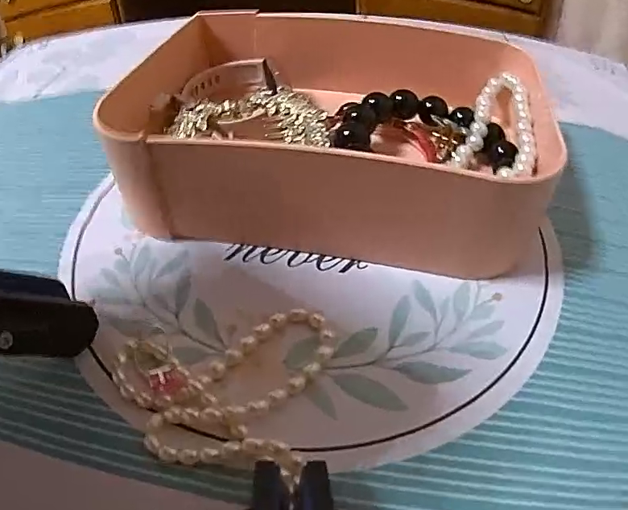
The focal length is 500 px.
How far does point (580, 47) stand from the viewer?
618 mm

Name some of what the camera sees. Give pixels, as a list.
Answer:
- pearl necklace (237, 372)

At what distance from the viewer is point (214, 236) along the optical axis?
0.186 metres

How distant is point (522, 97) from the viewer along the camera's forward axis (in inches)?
8.11

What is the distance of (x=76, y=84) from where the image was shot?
12.18 inches

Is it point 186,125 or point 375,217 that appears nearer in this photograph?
point 375,217

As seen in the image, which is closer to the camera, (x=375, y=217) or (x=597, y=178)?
(x=375, y=217)

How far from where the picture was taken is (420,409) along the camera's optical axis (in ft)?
0.455

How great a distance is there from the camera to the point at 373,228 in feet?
0.546

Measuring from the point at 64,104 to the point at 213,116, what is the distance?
0.148 metres

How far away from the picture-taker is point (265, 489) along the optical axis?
0.328 ft

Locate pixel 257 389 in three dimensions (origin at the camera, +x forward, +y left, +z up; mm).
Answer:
(144, 17, -41)

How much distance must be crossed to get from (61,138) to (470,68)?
22.7 cm

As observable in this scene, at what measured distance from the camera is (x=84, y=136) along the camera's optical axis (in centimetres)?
25.5

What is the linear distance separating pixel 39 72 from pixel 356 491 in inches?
15.21

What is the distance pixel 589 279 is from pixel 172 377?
0.159 m

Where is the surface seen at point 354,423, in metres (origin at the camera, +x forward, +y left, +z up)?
(0.136, -0.012, -0.048)

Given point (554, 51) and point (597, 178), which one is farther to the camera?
point (554, 51)
